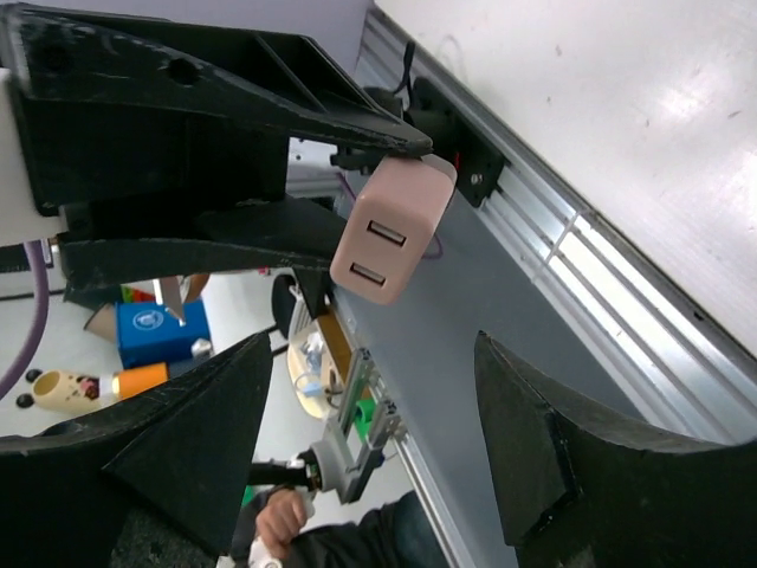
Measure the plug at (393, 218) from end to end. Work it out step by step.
True span ≈ 5.3 cm
Edges: (357, 292), (425, 156)
Span in the image = √((425 - 357)² + (292 - 156)²) = 152 px
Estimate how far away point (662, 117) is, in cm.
33.3
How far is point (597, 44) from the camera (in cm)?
37.3
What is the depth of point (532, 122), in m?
0.448
